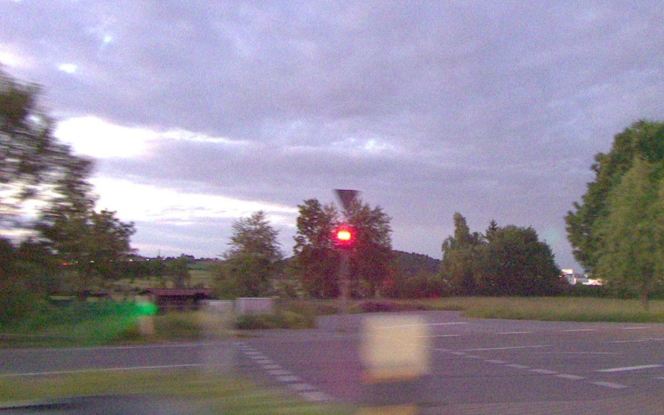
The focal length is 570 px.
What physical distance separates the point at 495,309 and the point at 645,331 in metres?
11.1

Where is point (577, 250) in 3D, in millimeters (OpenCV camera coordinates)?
(16224, 2662, 36419)

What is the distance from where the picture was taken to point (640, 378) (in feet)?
25.7

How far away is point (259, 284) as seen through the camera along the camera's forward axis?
49.7 metres

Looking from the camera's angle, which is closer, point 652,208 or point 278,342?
point 278,342

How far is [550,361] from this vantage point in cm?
1012

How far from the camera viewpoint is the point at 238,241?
236ft

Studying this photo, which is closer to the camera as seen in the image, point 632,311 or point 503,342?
point 503,342

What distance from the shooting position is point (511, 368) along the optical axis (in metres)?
9.24

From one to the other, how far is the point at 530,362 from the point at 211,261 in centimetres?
6673

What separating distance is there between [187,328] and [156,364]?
6.18 m

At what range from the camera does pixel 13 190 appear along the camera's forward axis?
56.4 ft

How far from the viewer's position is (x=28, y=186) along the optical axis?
15.9m

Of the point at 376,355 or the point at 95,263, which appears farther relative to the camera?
the point at 95,263

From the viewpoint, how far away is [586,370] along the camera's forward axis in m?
8.86

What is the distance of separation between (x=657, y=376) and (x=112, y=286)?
6663 cm

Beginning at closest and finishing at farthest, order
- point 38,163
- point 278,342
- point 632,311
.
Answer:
point 278,342
point 38,163
point 632,311

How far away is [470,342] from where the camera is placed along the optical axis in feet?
46.1

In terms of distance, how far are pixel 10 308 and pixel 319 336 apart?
26.4 feet

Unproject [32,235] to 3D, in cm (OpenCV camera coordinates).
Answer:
(-833, 81, 1691)

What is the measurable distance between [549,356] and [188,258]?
6259 cm

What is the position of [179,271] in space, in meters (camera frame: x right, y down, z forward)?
(-17.39, 7.25, 67.53)

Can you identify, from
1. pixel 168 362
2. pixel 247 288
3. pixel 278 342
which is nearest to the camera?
pixel 168 362
